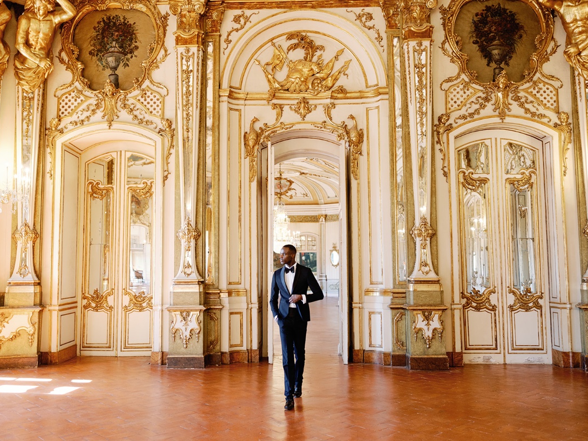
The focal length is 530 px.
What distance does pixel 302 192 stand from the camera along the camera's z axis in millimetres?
22572

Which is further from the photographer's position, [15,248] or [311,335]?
[311,335]

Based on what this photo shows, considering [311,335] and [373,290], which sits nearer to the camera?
[373,290]

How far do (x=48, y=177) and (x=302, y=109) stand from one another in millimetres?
3782

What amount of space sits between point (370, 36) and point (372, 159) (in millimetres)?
1816

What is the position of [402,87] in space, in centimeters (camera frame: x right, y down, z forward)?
(152, -187, 747)

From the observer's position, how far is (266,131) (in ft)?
25.7

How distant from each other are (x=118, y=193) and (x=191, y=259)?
1873 mm

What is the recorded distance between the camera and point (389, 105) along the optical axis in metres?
7.62

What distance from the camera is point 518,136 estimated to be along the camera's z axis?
7717mm

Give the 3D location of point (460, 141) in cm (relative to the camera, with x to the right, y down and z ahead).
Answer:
(240, -113, 768)

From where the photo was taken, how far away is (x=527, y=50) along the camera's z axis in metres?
7.61

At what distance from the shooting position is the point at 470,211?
25.1 feet

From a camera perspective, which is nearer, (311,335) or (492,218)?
(492,218)

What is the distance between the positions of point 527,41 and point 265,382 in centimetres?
592

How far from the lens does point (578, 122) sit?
289 inches

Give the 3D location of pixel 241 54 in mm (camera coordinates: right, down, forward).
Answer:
(-782, -2470, 7898)

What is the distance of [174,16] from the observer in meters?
7.69

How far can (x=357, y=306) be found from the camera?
24.9ft

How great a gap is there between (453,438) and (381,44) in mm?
5588

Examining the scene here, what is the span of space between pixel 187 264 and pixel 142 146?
7.00 feet
